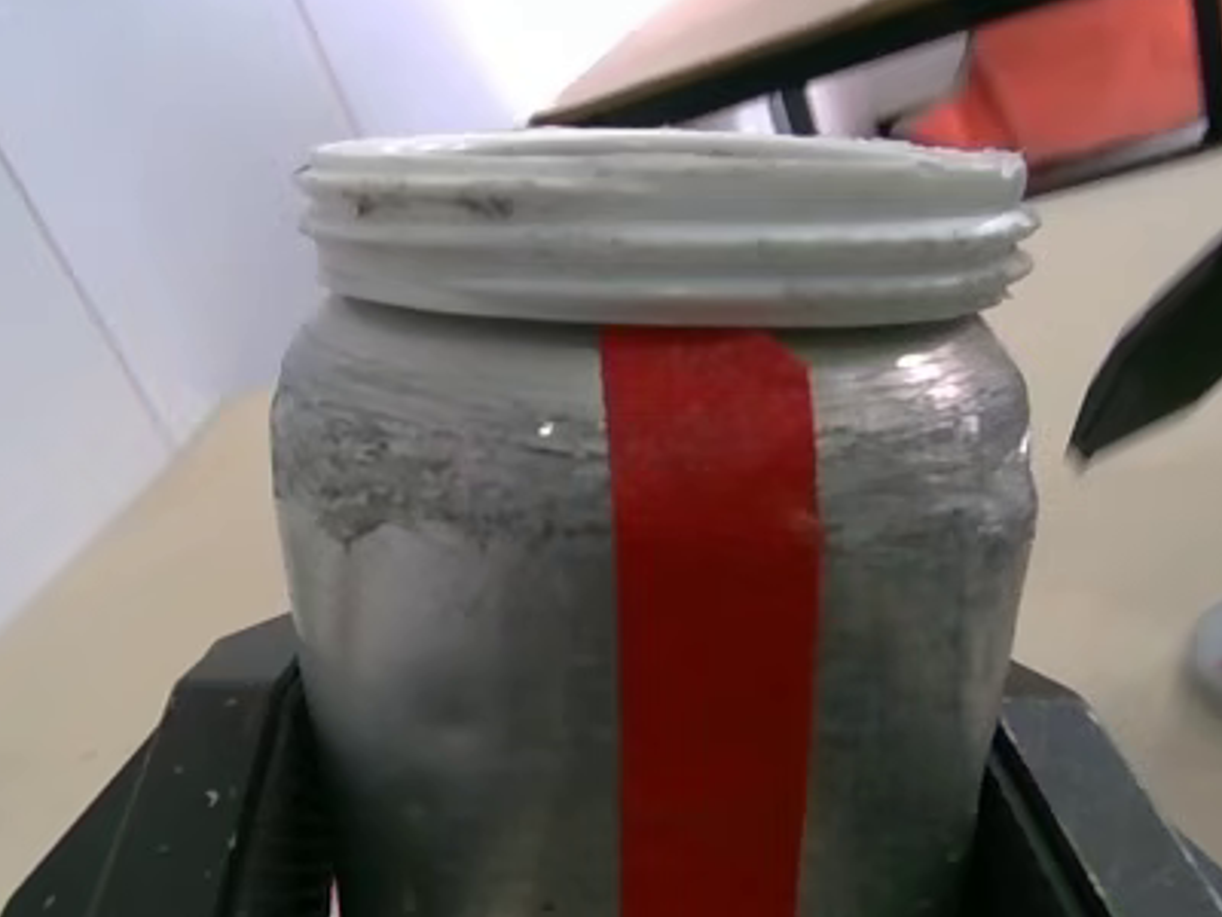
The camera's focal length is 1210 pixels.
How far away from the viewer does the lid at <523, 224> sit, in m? 0.059
